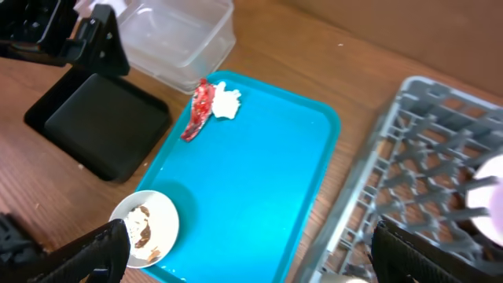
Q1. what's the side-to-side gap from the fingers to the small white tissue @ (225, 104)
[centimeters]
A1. Left: 5.0 cm

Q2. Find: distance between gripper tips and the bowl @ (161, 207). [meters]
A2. Approx. 0.402 m

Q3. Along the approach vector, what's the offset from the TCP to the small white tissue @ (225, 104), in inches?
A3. Approx. 16.8 in

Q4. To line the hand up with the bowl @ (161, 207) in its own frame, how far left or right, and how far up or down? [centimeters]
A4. Left: 15.9 cm, down: 22.6 cm

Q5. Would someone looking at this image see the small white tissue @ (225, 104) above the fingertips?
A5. Yes

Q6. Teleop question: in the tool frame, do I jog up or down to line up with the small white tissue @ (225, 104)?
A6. Down

